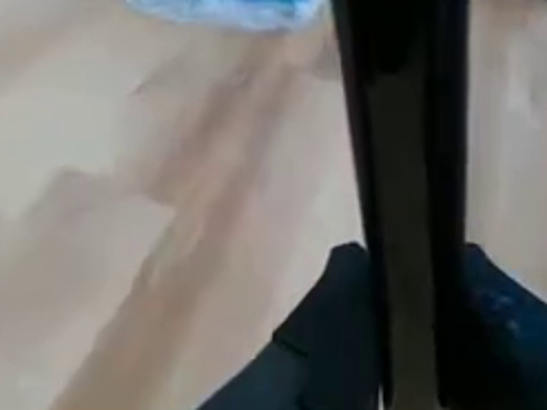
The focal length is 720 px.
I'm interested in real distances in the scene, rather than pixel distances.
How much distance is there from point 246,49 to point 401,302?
0.985 feet

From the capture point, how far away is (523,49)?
439mm

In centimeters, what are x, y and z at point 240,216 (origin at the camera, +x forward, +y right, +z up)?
(27.6, -1.2, -0.4)

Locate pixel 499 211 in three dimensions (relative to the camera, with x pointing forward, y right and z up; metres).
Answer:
(0.314, 0.102, -0.003)

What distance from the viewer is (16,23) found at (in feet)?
1.10

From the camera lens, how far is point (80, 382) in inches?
8.26

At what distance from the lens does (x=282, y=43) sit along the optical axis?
0.38 meters

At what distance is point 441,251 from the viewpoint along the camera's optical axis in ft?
0.25

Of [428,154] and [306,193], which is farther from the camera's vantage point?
[306,193]

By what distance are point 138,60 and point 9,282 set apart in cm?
14.1

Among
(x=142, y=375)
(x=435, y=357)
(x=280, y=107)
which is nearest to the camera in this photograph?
(x=435, y=357)

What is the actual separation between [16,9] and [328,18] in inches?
6.60

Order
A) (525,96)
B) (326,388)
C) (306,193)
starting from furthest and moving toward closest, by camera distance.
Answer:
(525,96) → (306,193) → (326,388)

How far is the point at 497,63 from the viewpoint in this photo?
418 millimetres

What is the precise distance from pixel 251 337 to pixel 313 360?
16.6 centimetres

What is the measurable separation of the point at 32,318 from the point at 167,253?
49 mm

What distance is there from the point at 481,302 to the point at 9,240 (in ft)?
0.63

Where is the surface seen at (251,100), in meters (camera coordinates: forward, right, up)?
(0.333, -0.009, 0.049)

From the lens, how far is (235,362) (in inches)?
8.91

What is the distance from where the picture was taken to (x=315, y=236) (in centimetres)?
27.7

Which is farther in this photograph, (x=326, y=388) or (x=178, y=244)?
(x=178, y=244)

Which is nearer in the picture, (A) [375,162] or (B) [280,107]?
(A) [375,162]

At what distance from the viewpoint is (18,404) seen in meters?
0.20
